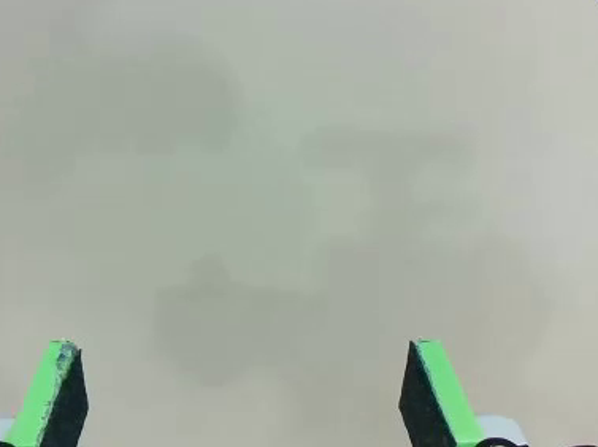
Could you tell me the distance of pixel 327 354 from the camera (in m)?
0.27

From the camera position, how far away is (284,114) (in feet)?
0.88

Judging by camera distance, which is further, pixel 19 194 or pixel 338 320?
pixel 338 320

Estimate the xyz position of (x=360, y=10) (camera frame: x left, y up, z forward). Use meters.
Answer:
(-0.034, 0.110, 0.285)

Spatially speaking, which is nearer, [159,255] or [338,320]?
[159,255]

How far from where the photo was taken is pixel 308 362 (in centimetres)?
26.6

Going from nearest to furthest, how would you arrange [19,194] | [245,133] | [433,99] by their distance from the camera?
[19,194]
[245,133]
[433,99]

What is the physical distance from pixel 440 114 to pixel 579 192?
10.6 cm

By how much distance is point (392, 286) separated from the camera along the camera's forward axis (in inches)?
11.02

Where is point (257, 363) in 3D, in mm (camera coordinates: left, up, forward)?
(18, -65, 259)

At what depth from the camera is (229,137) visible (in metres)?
0.26

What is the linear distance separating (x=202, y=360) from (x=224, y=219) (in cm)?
6.5

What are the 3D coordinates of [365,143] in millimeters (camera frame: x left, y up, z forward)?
(-33, 39, 280)

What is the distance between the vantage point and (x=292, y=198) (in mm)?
268

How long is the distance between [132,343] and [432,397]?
0.531 feet

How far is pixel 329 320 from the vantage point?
0.27m

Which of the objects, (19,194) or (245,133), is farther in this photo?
(245,133)

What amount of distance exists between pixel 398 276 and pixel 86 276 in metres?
0.15

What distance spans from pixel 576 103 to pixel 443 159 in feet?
0.36

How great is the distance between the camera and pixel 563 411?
30.8 centimetres

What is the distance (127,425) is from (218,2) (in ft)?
0.67

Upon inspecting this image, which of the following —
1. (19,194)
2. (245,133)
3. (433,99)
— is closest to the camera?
(19,194)

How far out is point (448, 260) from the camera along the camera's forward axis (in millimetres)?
289
